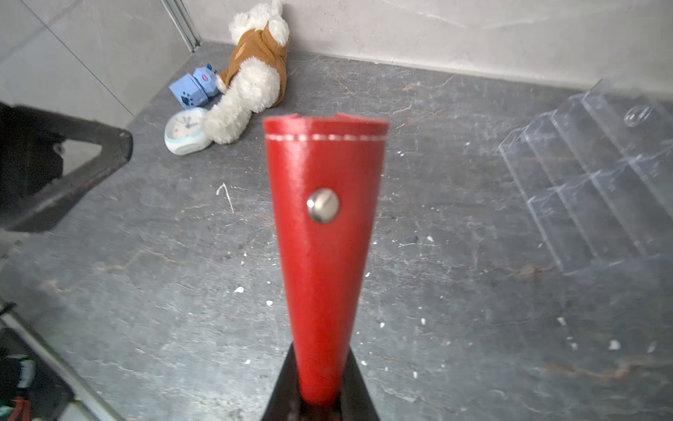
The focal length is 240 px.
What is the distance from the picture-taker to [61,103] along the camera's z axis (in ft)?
1.652

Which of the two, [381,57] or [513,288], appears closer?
[513,288]

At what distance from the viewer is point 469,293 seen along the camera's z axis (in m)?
0.322

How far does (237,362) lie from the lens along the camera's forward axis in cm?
31.1

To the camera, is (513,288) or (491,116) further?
(491,116)

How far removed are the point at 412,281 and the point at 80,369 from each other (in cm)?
48.6

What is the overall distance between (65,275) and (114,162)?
0.477m

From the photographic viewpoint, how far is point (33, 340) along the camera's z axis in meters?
0.351

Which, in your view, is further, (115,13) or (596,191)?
(115,13)

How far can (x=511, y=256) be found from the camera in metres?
0.337

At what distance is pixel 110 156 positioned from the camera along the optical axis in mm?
120

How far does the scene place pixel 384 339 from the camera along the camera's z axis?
308 millimetres

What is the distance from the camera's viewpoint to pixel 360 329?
0.315 m

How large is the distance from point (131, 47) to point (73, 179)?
724mm

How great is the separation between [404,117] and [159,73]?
69.5 cm

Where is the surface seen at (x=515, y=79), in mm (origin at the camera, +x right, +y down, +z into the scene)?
(327, -225, 476)

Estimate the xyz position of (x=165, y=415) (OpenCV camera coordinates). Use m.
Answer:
(-0.216, 0.242, 0.292)

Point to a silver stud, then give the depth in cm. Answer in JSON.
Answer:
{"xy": [323, 205], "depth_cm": 4.6}
